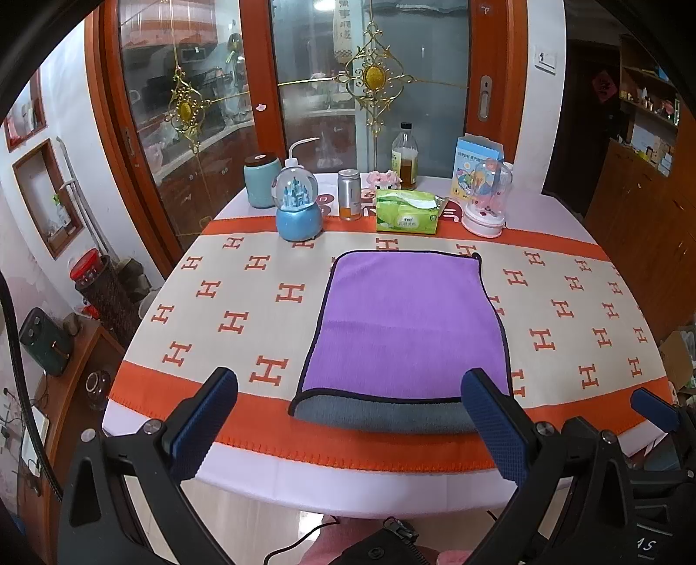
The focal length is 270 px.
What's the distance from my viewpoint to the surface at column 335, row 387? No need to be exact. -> The camera is 33 cm from the surface at column 335, row 387.
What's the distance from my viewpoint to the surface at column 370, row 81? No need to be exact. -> The camera is 61 cm from the surface at column 370, row 81.
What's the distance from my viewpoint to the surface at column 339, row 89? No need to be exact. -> The camera is 65 cm from the surface at column 339, row 89.
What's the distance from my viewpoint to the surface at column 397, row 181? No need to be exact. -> The camera is 64 cm from the surface at column 397, row 181.
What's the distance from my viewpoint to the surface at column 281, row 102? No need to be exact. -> The camera is 69 cm from the surface at column 281, row 102.
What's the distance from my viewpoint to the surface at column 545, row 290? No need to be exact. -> The camera is 43 cm from the surface at column 545, row 290.
